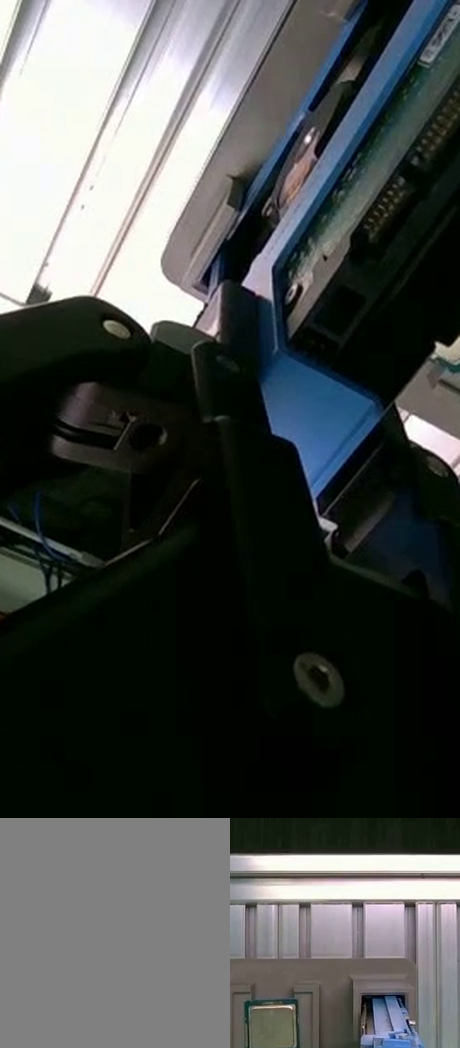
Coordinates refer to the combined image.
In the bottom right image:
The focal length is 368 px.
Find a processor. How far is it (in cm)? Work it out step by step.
Location: (272, 1025)
Edges: (246, 1027), (298, 1025)
Apparent size = √((298 − 246)² + (1027 − 1025)²) = 52 px
True size ≈ 3.5 cm
Distance from the camera = focal length × true size / apparent size = 368 × 3.5 / 52 = 24.8 cm
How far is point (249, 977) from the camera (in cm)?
25.9
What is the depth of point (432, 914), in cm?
28.0
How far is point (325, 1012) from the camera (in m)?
0.261
